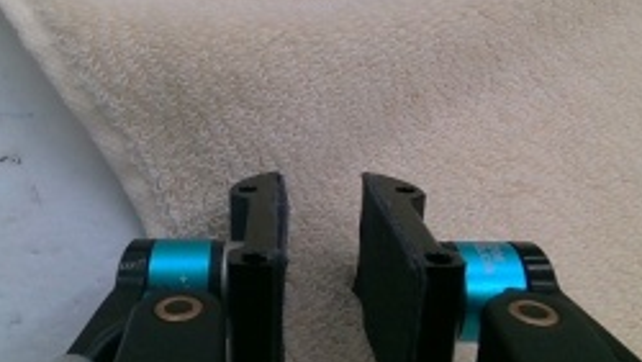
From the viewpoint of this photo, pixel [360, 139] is 0.12 metres away.
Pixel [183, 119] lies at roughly 0.11 metres from the camera.
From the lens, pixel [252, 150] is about 0.11 metres away.
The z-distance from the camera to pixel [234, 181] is 0.10 metres.
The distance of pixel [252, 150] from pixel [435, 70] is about 0.06 metres.
